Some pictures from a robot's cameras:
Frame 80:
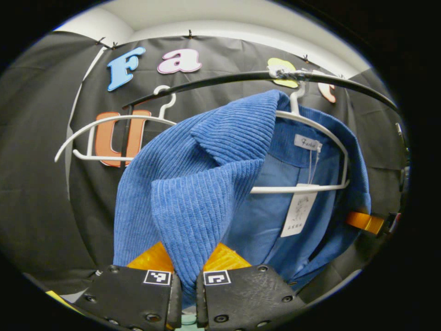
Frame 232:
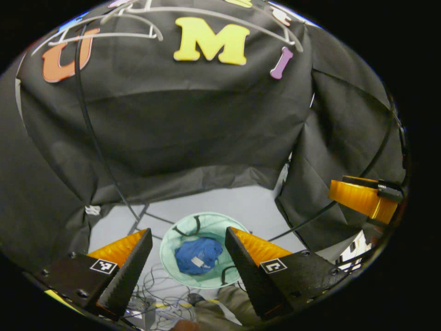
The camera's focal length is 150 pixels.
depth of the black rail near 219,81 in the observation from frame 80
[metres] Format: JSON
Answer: {"answer_m": 0.196}
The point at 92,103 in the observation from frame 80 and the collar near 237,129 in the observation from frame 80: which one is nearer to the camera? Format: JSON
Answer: {"answer": "collar near 237,129 in the observation from frame 80"}
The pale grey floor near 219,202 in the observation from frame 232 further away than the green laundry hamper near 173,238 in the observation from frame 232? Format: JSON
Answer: {"answer": true}
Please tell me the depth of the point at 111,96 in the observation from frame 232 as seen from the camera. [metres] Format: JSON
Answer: {"answer_m": 0.403}
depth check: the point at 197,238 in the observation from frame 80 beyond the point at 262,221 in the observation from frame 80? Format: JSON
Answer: {"answer": false}
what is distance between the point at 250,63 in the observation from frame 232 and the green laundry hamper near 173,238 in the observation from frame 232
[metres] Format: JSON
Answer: {"answer_m": 1.018}
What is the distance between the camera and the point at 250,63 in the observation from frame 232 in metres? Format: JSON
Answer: {"answer_m": 0.553}
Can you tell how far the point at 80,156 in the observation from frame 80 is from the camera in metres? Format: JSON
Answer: {"answer_m": 0.142}
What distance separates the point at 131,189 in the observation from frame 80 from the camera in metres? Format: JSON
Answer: {"answer_m": 0.115}
